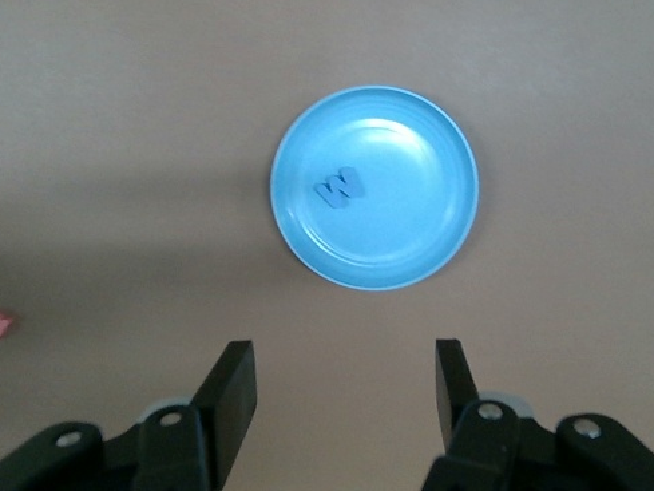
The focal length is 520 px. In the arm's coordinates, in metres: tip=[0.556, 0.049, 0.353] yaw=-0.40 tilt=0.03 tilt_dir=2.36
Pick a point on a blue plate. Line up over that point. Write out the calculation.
Blue plate: at (373, 170)
Where the gripper would land: (374, 195)
Gap right in the picture: about 0.000 m
Gap up in the picture: about 0.024 m
Picture right, in the arm's axes = (cos(yaw), sin(yaw)) = (cos(-0.40), sin(-0.40)) = (0.921, -0.389)
Picture up, in the arm's axes = (-sin(yaw), cos(yaw)) = (0.389, 0.921)
Move = gap right * picture right + gap up * picture up = 0.000 * (0.921, -0.389) + 0.024 * (0.389, 0.921) = (0.009, 0.022) m
Target = tip + move = (0.556, 0.049) + (0.009, 0.022) = (0.565, 0.071) m
Length of the move = sqrt(0.009^2 + 0.022^2) = 0.024 m
Already lined up (within 0.02 m)? 0.024 >= 0.02, so no
